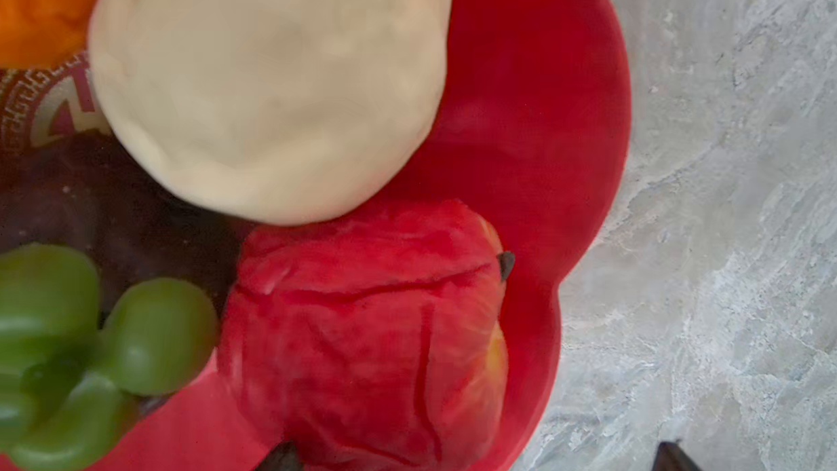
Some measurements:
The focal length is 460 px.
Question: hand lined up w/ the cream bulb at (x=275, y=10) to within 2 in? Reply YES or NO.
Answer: NO

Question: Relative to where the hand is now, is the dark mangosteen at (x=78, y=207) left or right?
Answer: It's left for the dark mangosteen at (x=78, y=207).

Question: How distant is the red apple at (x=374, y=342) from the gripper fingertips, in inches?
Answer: The fingertips are 1.4 in from the red apple at (x=374, y=342).

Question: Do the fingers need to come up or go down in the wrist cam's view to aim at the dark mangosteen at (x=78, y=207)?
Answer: Needs to go up.

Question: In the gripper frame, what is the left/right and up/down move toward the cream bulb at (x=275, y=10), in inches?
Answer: In the end effector's frame, pointing the fingers straight at the cream bulb at (x=275, y=10) calls for a shift of 1.3 in left and 3.2 in up.

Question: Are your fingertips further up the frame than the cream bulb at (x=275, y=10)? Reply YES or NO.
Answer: NO.

